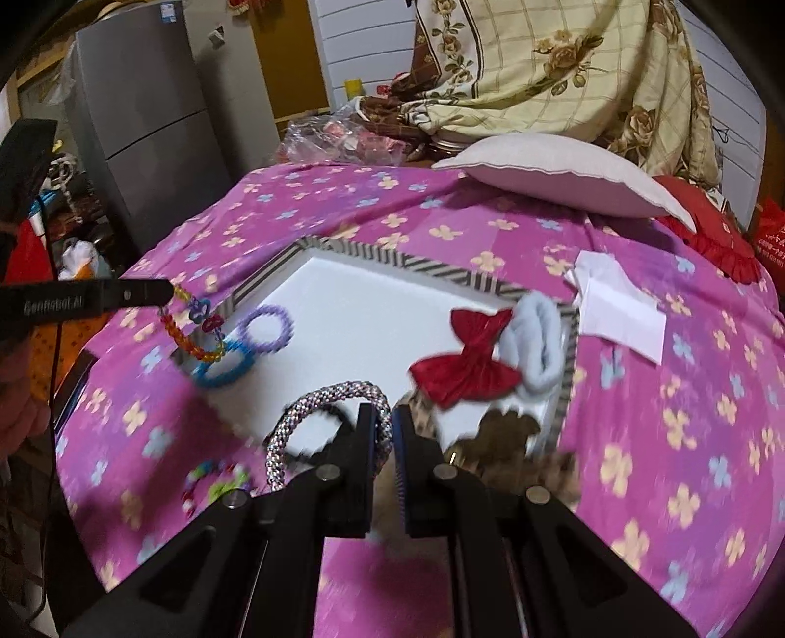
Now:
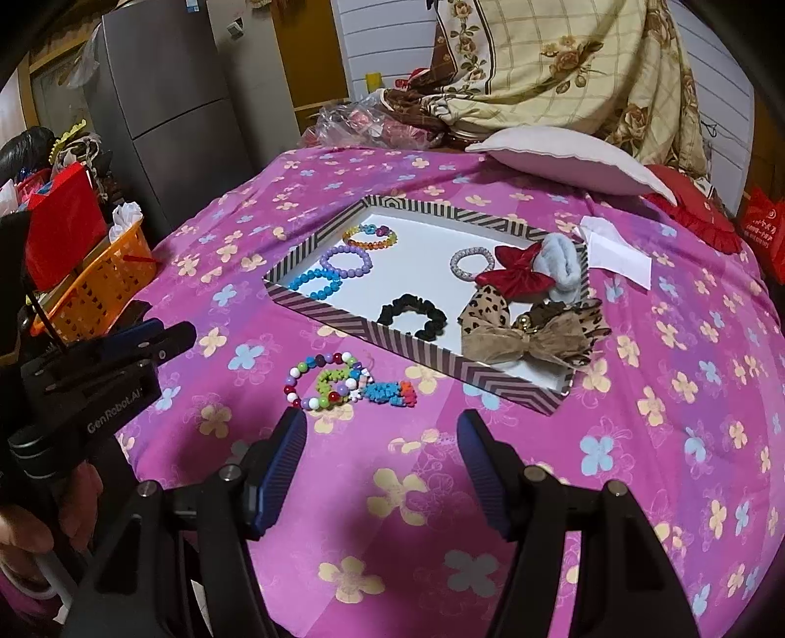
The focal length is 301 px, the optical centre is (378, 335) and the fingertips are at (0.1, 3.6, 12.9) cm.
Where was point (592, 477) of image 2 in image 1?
out of view
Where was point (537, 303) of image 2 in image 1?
[492, 409]
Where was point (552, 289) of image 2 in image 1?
[519, 386]
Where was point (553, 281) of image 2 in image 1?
[520, 378]
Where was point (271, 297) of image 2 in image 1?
[186, 371]
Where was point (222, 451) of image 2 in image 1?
[136, 542]
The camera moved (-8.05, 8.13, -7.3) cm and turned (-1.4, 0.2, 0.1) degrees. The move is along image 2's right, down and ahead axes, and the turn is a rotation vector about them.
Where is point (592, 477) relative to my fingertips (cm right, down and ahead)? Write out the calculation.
In image 1: out of view, so can't triangulate
Depth ≈ 17.2 cm
Right of the camera ≈ 16.7 cm
Down from the camera ≈ 11.1 cm
From the fingertips = (right, down, depth) - fingertips = (16.7, 11.1, 17.2) - (0.1, 3.6, 12.9) = (16.6, 7.5, 4.3) cm
Between the fingers? no
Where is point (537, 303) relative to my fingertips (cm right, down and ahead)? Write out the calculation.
In image 1: (492, 409)
Lens distortion: too large to triangulate
Depth ≈ 27.1 cm
Right of the camera ≈ 15.9 cm
Down from the camera ≈ -3.3 cm
From the fingertips = (right, down, depth) - fingertips = (15.9, -3.3, 27.1) - (0.1, 3.6, 12.9) = (15.8, -6.9, 14.2) cm
Between the fingers? no
